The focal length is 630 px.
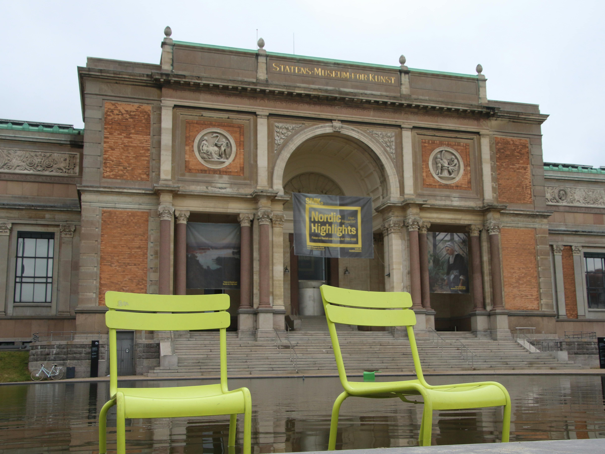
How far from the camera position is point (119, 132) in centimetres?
2513

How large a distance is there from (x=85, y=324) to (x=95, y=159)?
6293mm

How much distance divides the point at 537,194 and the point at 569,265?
6822 millimetres

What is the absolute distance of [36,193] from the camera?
2824cm

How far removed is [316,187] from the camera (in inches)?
1273

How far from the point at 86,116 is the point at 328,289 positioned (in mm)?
22699

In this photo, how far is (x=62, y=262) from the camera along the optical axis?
27803mm

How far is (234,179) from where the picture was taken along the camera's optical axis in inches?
1022

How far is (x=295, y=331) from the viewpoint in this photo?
24980 mm

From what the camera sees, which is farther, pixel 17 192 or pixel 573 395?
pixel 17 192

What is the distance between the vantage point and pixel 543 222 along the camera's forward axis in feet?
94.6

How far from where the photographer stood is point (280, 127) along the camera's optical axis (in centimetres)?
2685

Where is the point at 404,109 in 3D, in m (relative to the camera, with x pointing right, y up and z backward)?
(4.56, 5.23, -28.14)

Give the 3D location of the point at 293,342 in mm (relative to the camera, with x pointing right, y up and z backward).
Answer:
(-317, -4330, -23715)

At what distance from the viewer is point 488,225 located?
27819 millimetres

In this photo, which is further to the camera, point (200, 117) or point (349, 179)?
point (349, 179)

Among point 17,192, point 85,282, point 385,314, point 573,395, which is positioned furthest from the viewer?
point 17,192

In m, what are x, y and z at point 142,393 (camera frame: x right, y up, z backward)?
(-1.05, -1.10, -4.18)

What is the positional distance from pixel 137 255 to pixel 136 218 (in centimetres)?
147

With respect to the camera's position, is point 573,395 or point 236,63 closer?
point 573,395

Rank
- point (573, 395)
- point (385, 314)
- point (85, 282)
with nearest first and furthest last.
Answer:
1. point (385, 314)
2. point (573, 395)
3. point (85, 282)

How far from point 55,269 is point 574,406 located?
946 inches

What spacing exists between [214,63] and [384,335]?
13.2 m
